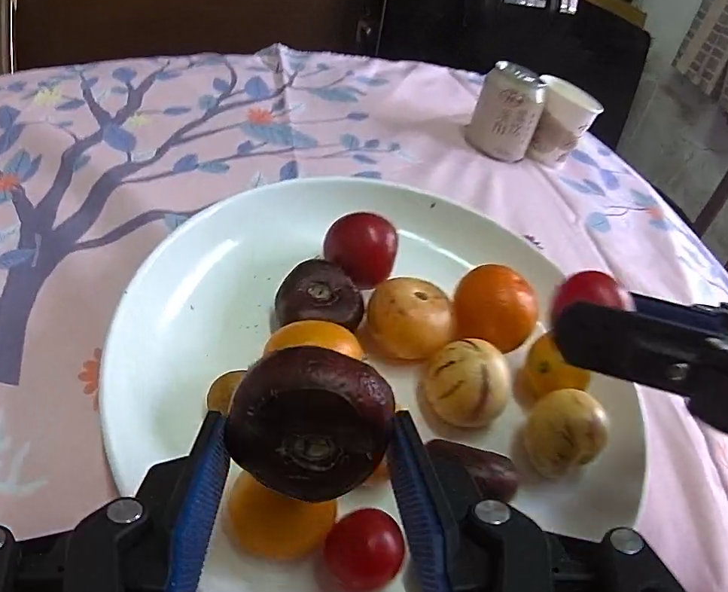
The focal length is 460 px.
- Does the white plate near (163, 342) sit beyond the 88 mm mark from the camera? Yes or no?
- yes
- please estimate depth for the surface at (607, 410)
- 216 mm
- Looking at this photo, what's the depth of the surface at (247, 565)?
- 138 mm
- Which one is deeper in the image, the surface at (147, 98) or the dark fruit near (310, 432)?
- the surface at (147, 98)
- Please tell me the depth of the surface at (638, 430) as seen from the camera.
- 198 mm
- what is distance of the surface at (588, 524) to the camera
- 175 mm
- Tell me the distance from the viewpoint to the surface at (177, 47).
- 899 mm
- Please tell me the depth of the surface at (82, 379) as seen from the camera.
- 182 mm
